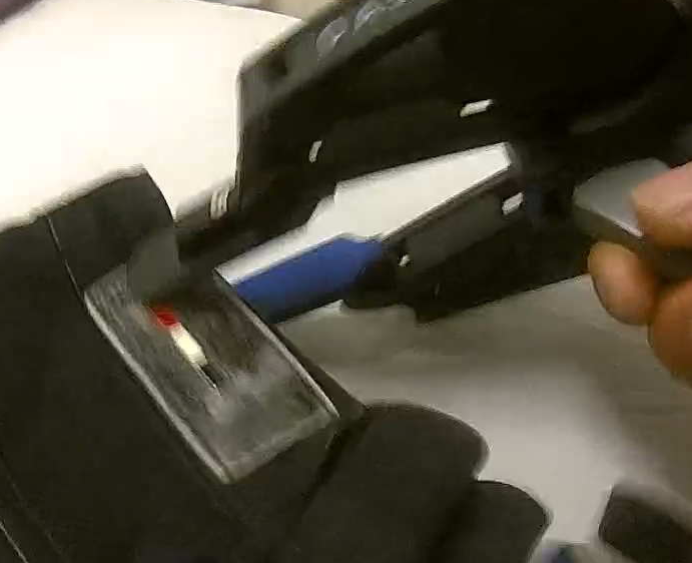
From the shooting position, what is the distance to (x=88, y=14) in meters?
0.797

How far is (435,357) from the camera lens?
0.742 ft

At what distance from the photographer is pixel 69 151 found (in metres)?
0.385

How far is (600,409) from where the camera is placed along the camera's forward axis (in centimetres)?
20.7

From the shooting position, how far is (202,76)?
1.644ft

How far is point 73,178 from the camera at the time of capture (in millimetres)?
352

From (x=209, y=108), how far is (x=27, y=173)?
13.8 cm

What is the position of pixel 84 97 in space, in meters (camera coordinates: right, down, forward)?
(-0.217, -0.164, 0.480)

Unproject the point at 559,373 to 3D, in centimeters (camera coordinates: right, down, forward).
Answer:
(8.0, 3.2, 22.1)

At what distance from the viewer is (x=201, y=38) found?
0.613m

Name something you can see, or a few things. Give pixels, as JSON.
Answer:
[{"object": "black pants", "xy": [1, 448]}, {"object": "grey waistband label", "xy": [210, 369]}]

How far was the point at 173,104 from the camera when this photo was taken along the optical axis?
1.456 ft
